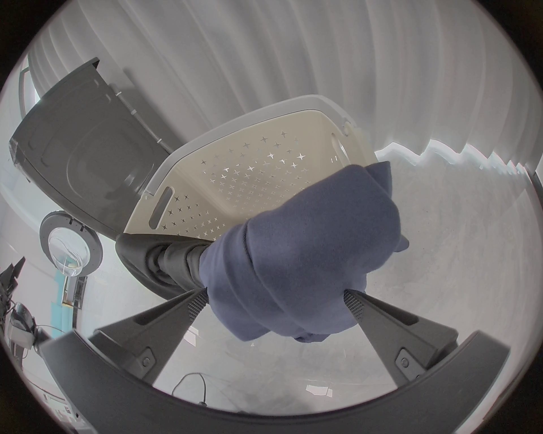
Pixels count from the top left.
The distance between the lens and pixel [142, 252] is 16 cm.
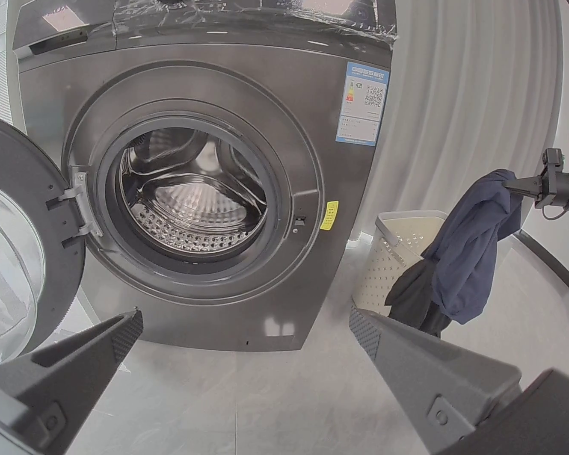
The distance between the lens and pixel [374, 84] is 26 cm.
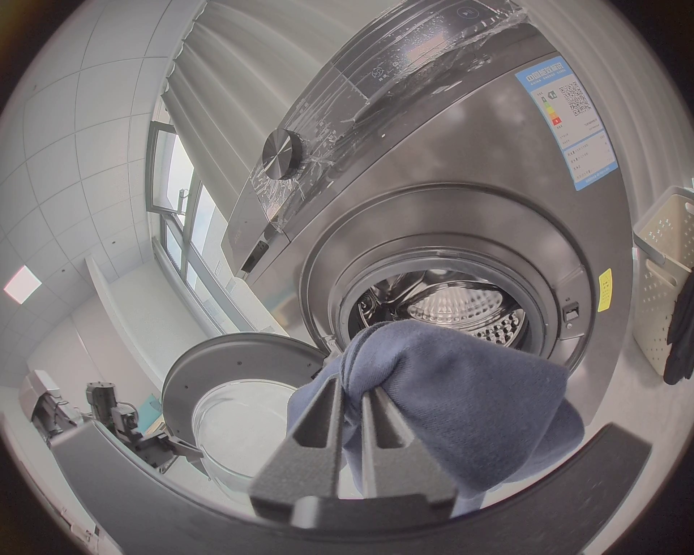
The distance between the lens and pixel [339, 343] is 35 cm.
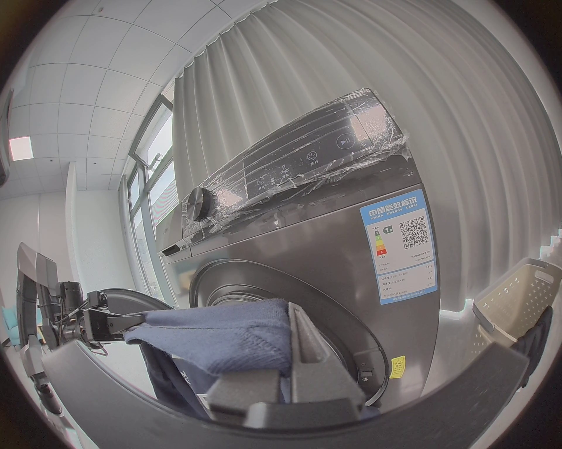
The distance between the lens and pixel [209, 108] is 92 cm.
